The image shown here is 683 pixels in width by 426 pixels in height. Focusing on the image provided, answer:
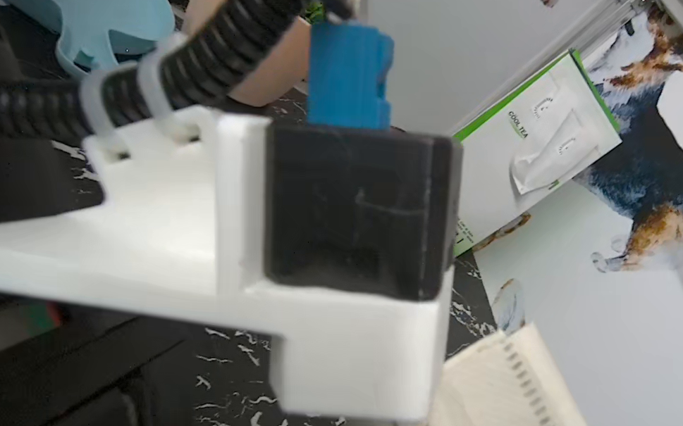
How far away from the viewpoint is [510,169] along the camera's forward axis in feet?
1.868

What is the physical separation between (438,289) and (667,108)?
683mm

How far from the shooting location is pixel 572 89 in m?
0.525

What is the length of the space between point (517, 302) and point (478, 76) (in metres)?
0.337

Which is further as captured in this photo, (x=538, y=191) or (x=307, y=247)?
(x=538, y=191)

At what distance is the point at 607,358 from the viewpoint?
0.544 m

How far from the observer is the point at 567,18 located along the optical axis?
2.208 feet

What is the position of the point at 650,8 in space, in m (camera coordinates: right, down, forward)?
(0.452, -0.282, 0.636)

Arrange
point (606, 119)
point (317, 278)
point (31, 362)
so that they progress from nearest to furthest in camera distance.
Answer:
1. point (317, 278)
2. point (31, 362)
3. point (606, 119)

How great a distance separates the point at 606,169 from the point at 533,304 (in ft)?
0.693

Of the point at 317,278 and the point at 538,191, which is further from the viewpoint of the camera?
the point at 538,191

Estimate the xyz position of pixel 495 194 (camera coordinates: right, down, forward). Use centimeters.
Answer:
(20.0, -2.2, 58.9)

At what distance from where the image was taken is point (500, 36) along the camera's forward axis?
0.684m

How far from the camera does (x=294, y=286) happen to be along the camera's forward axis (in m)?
0.068

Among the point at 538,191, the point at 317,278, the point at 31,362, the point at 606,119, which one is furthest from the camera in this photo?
the point at 538,191

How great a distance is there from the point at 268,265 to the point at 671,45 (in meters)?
0.741

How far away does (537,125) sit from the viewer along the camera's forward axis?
542 mm

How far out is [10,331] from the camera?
0.104 metres

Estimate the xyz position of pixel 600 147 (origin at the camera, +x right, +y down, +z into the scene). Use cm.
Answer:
(31.3, -7.5, 52.7)

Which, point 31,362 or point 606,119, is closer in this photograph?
point 31,362

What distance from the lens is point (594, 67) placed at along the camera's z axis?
68.1 centimetres
